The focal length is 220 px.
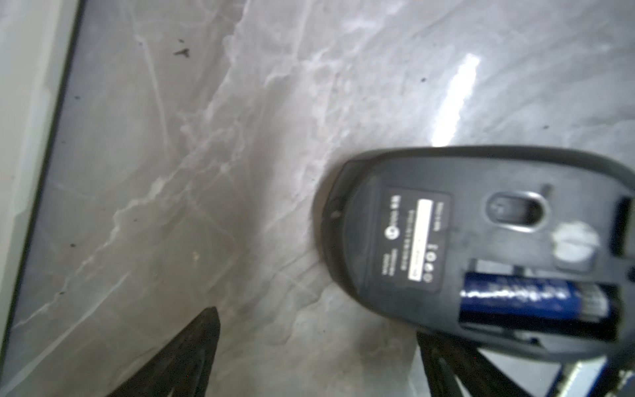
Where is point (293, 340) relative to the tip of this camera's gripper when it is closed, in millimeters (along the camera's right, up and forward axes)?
(-11, -13, 9)

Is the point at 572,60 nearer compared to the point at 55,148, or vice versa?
the point at 572,60

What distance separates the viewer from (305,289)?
10.1 centimetres

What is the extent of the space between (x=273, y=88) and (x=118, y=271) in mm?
110

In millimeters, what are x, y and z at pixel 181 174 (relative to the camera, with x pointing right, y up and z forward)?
(-60, 9, 98)

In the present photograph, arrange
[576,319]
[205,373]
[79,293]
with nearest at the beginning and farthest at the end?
[576,319] < [205,373] < [79,293]

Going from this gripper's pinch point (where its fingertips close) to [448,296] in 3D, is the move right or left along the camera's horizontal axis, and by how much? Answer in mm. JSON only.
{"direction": "right", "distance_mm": 39}

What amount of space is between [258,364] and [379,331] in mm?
60

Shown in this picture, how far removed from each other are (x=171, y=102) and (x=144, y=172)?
0.032 m

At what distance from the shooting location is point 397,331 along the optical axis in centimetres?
10.0

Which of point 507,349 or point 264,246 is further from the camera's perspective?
point 264,246

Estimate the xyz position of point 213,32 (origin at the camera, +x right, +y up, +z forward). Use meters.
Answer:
(-0.041, 0.061, 0.089)

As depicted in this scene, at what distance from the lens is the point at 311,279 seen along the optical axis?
100 mm

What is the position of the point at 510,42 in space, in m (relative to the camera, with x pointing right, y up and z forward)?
(0.071, 0.053, 0.081)

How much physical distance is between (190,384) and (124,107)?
0.353ft

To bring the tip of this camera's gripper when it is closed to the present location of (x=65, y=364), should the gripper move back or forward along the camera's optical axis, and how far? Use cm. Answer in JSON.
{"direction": "forward", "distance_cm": 2.2}

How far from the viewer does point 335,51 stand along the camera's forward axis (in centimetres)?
8.7

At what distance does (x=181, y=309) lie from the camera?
0.107 m

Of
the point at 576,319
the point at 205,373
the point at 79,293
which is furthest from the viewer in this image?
the point at 79,293

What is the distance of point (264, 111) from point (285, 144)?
15 millimetres

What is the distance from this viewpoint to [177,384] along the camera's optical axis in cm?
7.1

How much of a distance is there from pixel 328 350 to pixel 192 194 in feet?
0.301

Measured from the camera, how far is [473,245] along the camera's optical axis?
0.063 meters

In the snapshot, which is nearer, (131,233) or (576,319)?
(576,319)

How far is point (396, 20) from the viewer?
0.274ft

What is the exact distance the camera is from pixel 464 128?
3.41 inches

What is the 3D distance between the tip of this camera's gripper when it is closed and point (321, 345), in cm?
1.7
